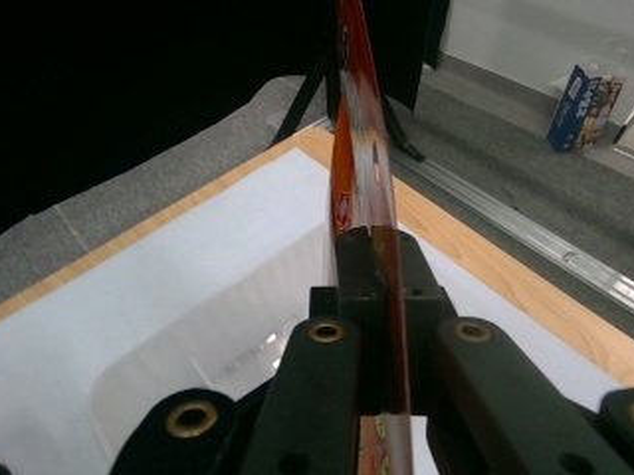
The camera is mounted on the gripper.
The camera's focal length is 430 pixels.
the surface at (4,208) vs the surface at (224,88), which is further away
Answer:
The surface at (224,88)
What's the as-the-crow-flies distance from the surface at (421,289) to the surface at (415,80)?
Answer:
Roughly 1.4 meters
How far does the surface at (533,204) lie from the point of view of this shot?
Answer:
Roughly 1.3 meters
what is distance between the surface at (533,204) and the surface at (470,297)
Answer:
Roughly 1.1 meters
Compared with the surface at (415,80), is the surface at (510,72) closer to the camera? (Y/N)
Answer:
N
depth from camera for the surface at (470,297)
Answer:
Roughly 0.4 meters
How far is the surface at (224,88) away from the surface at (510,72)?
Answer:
Roughly 1.1 meters
